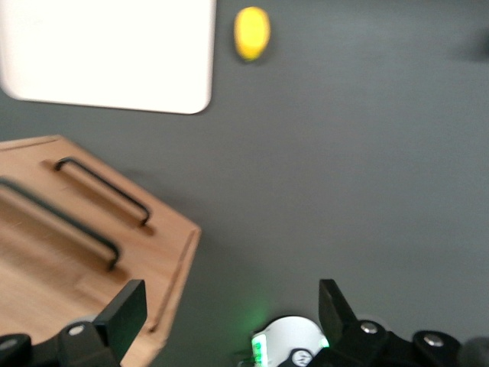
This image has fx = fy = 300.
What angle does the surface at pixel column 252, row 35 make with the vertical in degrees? 84
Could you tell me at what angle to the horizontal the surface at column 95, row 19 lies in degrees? 1
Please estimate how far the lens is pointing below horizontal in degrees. 75
